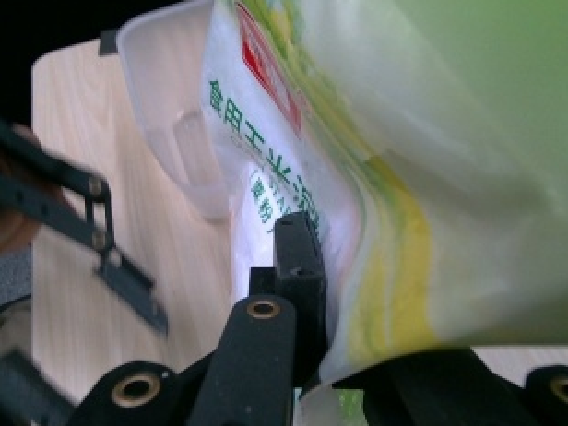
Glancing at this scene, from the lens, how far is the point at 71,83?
1.333 feet

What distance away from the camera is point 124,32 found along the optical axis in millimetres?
283

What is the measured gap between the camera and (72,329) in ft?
0.86

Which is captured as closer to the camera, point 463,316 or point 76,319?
point 463,316

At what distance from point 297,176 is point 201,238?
0.20 m

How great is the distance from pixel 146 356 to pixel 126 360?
0.043 ft

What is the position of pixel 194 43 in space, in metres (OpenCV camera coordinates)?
(-0.072, -0.136, 0.319)

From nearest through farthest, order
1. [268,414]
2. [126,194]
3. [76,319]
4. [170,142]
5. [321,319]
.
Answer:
[268,414]
[321,319]
[76,319]
[126,194]
[170,142]

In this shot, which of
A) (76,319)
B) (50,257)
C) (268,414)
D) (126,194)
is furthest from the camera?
(126,194)

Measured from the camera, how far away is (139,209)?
0.31 meters

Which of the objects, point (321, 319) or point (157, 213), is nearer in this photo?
point (321, 319)

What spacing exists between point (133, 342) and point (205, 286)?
0.06m

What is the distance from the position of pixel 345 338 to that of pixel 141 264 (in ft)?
0.80

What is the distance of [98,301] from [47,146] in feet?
0.58

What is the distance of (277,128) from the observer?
4.67 inches

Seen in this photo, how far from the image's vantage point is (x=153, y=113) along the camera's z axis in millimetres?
325

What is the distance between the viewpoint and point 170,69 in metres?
0.33

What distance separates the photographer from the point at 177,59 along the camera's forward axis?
1.060ft

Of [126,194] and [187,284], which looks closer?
[187,284]

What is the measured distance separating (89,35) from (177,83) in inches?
26.44

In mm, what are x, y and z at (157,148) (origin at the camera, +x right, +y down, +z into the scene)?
(-108, -55, 340)

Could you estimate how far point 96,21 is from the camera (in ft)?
2.73

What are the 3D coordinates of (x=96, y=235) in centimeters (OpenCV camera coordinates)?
(-7.7, 0.9, 16.2)
